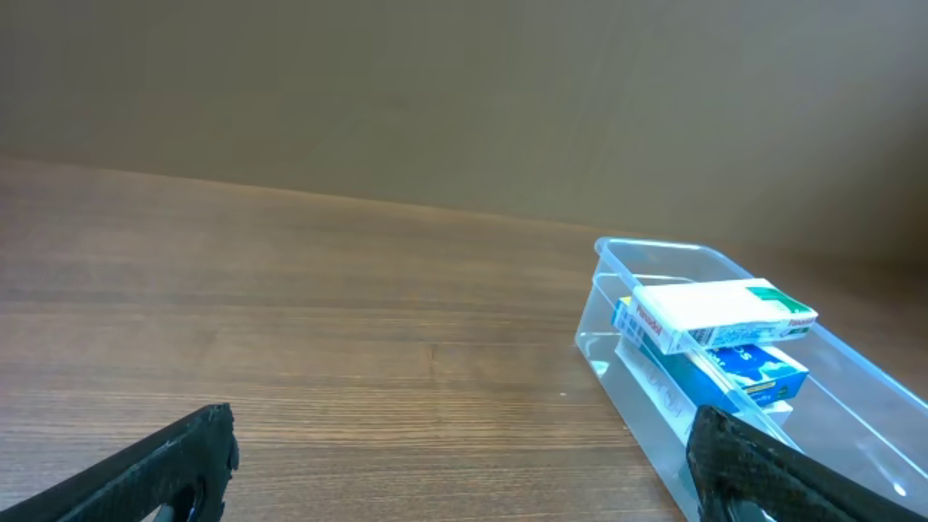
Please report the distance between the fingertips and the container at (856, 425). Answer in a sentence. Answer: The container is located 0.338 metres from the end effector's fingertips.
